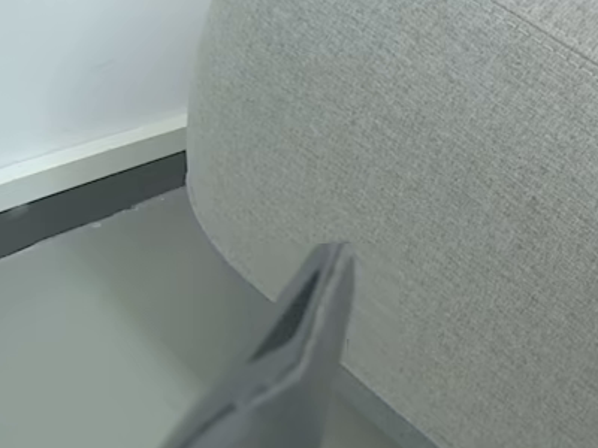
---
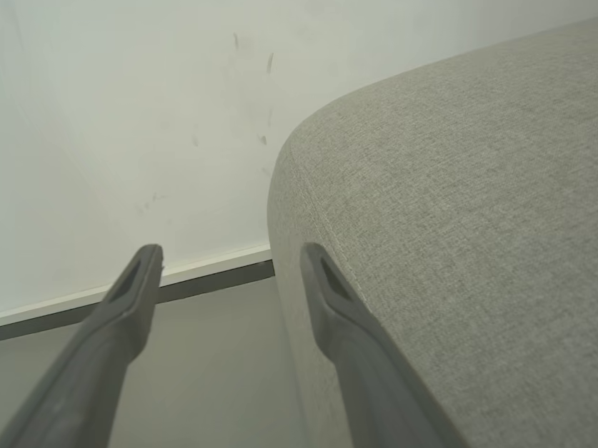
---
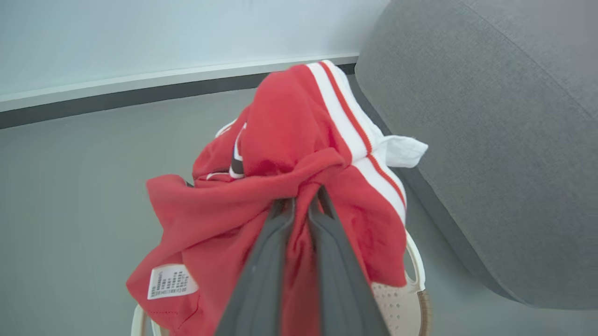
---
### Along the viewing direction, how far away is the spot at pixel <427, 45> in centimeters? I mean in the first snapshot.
30.3

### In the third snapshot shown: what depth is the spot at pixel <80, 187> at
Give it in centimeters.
36.9

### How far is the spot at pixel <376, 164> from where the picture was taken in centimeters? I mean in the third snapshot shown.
12.5

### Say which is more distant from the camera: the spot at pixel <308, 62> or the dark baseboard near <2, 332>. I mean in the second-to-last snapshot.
dark baseboard near <2, 332>

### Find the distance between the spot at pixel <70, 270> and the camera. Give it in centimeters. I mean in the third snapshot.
31.3

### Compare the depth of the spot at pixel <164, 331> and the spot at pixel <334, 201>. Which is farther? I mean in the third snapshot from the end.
spot at pixel <164, 331>

